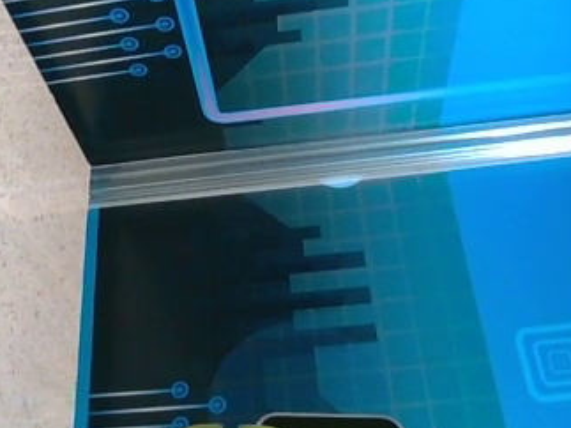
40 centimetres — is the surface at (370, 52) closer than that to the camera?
no

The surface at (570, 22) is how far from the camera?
approximately 69.6 centimetres

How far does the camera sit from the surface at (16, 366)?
approximately 51.4 centimetres

